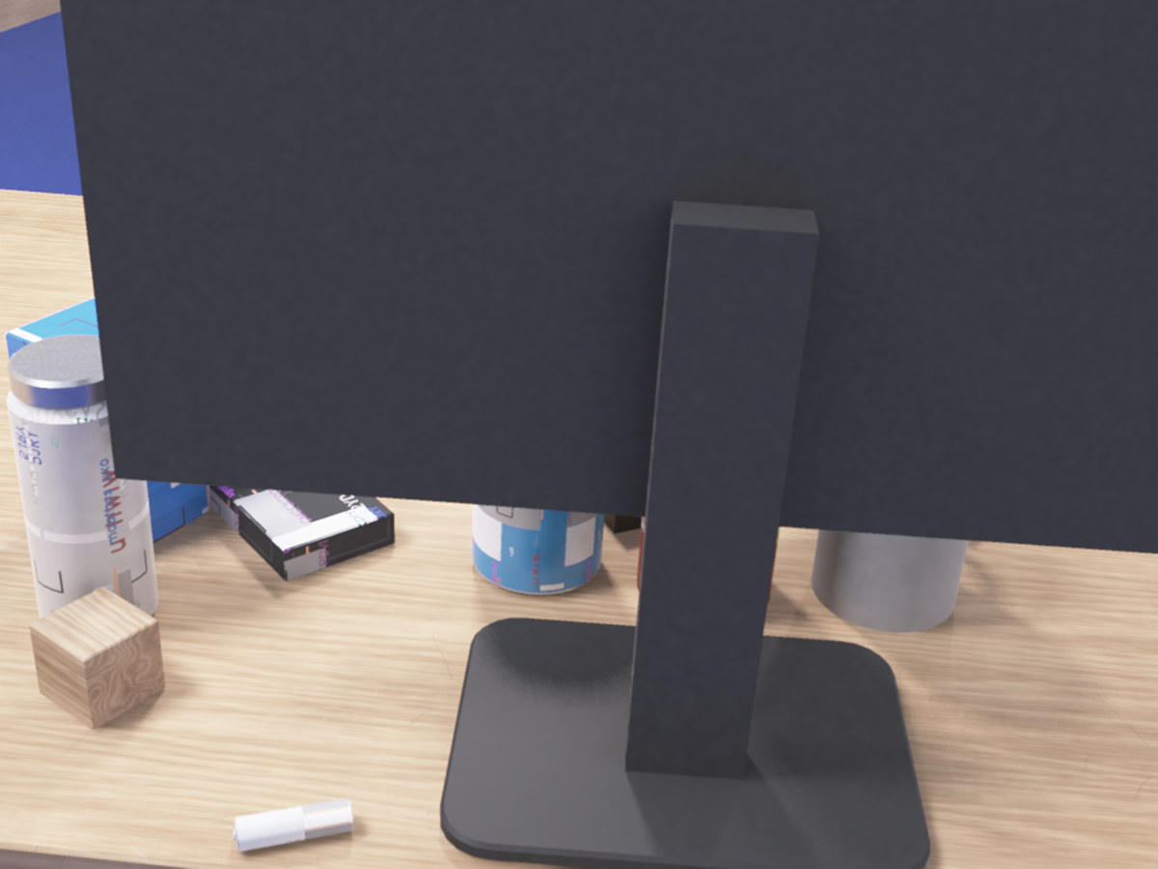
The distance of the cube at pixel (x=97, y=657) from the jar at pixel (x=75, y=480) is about 3 in.
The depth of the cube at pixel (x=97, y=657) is 27 in.
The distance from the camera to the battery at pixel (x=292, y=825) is 25 in.
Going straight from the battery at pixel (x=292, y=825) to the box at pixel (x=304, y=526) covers 9 in.
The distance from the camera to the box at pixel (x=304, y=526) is 33 in.
